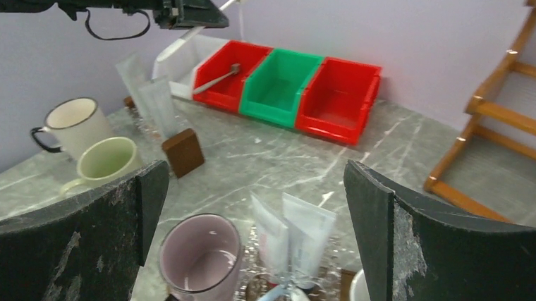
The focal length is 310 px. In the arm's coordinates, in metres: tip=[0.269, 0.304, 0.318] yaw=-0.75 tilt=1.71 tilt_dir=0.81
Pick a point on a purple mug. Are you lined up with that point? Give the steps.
Purple mug: pixel (200, 256)
Spot straight below the gripper: below the image
Offset right in the image ~ -0.102 m
Offset up in the image ~ 0.087 m
Image right, in the arm's axes = (cos(yaw), sin(yaw)) = (cos(-0.75), sin(-0.75)) = (0.732, -0.682)
Image up, in the arm's axes = (-sin(yaw), cos(yaw)) = (0.682, 0.732)
Move = offset right * image right + offset up * image up = -0.102 * (0.732, -0.682) + 0.087 * (0.682, 0.732) = (-0.015, 0.133) m
New position = tip + move = (0.269, 0.304) + (-0.015, 0.133) = (0.254, 0.437) m
Length of the move = sqrt((-0.015)**2 + 0.133**2) = 0.134 m
Lined up (within 0.02 m)? 0.134 >= 0.02, so no
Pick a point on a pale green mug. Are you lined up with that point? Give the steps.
Pale green mug: pixel (111, 159)
Spot straight below the gripper: below the image
Offset right in the image ~ -0.270 m
Offset up in the image ~ 0.242 m
Image right, in the arm's axes = (cos(yaw), sin(yaw)) = (cos(-0.75), sin(-0.75)) = (0.732, -0.682)
Image up, in the arm's axes = (-sin(yaw), cos(yaw)) = (0.682, 0.732)
Move = offset right * image right + offset up * image up = -0.270 * (0.732, -0.682) + 0.242 * (0.682, 0.732) = (-0.033, 0.361) m
New position = tip + move = (0.269, 0.304) + (-0.033, 0.361) = (0.236, 0.665) m
Length of the move = sqrt((-0.033)**2 + 0.361**2) = 0.363 m
Lined up (within 0.02 m)? 0.363 >= 0.02, so no
